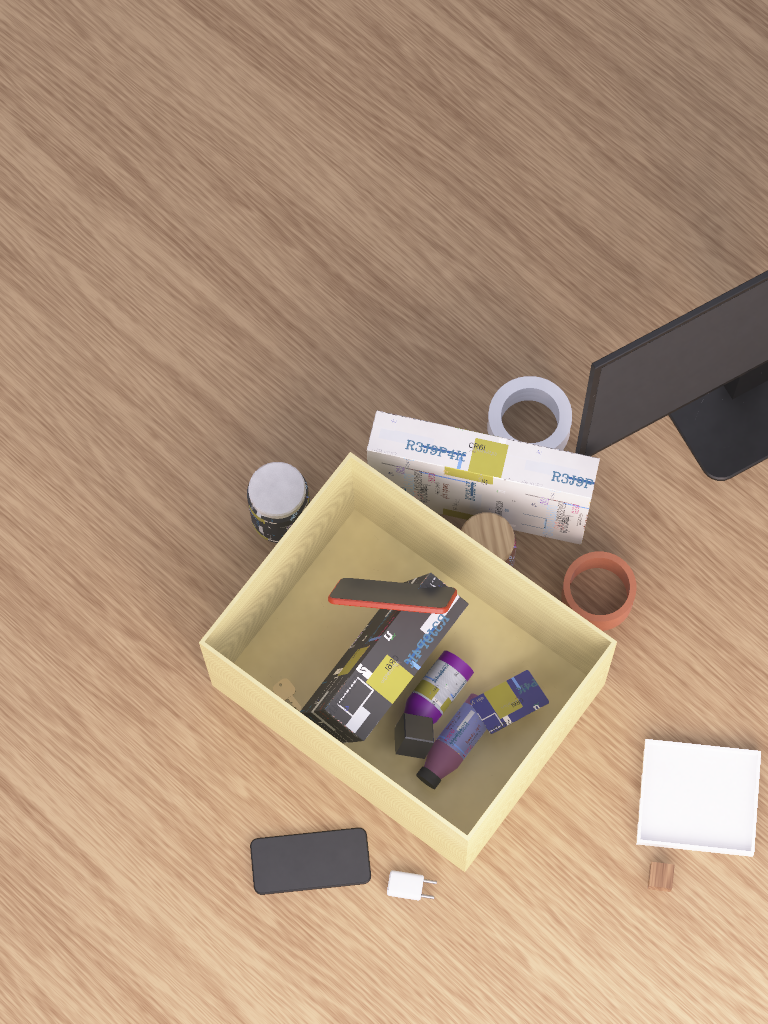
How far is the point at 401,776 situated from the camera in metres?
3.328

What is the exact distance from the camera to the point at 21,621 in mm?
3396

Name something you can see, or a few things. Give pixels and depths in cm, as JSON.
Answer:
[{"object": "tray", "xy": [698, 797], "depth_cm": 331.6}, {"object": "block", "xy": [660, 876], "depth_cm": 326.4}]

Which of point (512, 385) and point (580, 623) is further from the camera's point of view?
point (512, 385)

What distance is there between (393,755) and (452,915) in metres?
0.215

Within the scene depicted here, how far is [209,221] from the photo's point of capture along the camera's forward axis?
355.8 cm

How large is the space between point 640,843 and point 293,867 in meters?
0.434

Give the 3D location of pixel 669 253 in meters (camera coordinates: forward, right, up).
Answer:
(3.537, 0.383, 0.346)

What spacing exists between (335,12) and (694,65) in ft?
1.640

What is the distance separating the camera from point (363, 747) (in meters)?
3.339

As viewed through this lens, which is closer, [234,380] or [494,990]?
[494,990]

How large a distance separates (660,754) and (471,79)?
0.970 metres

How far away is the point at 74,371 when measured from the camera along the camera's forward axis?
3.497 meters

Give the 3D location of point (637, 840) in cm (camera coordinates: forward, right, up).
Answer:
(328.7, 31.6, -40.9)

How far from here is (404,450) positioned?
3.248m

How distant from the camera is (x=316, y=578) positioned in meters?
3.406

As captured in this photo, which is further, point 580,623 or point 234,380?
point 234,380

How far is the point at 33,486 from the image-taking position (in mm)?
3450
